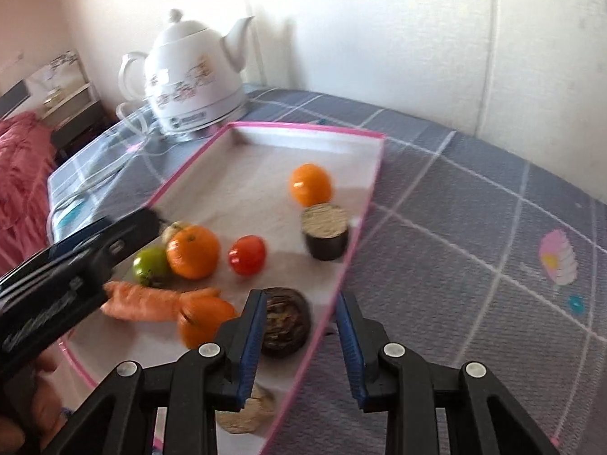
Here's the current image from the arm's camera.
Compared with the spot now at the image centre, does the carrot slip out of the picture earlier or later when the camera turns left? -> Later
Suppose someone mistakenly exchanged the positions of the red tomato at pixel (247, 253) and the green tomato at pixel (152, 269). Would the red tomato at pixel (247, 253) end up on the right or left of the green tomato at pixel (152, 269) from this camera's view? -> Left
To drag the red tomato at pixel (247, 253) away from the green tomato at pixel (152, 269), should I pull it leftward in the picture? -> No
